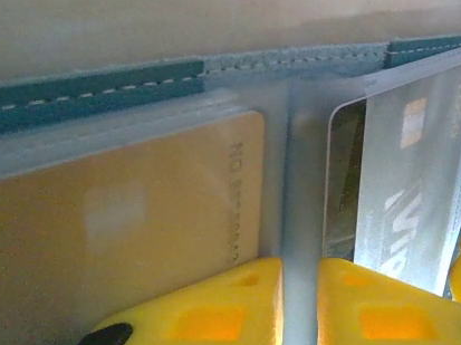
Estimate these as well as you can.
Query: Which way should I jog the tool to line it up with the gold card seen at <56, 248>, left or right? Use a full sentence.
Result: Relative to my fingers, the gold card seen at <56, 248> is on my left.
